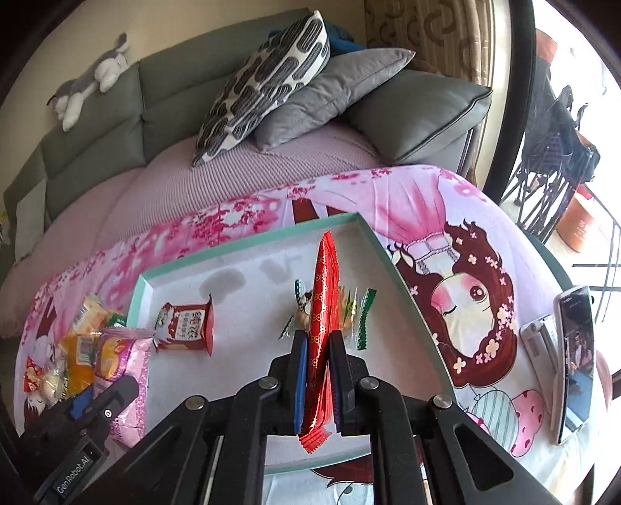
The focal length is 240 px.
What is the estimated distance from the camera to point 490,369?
0.164 meters

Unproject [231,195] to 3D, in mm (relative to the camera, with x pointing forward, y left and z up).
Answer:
(379, 144, 135)

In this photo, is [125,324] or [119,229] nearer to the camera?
[125,324]

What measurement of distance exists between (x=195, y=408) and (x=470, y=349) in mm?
220

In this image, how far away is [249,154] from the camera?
438 mm

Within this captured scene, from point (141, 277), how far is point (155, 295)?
0.030 m

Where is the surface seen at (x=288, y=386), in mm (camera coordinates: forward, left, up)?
(77, 9, -39)

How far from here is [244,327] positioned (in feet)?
0.731

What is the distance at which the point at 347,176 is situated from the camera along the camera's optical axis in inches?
14.37

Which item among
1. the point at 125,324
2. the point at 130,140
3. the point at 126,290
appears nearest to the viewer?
the point at 125,324

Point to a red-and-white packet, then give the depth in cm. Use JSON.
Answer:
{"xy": [186, 326], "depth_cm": 20.1}

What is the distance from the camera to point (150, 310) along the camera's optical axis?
246 mm

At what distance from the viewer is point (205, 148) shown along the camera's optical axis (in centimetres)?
43.3

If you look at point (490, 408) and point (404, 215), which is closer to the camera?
point (490, 408)

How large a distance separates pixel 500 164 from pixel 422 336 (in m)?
0.880

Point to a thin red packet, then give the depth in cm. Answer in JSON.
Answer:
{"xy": [324, 287], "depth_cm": 12.3}

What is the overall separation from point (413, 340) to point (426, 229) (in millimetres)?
152

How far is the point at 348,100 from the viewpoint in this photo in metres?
0.406

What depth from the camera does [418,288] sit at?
229 millimetres

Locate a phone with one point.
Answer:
[574,361]
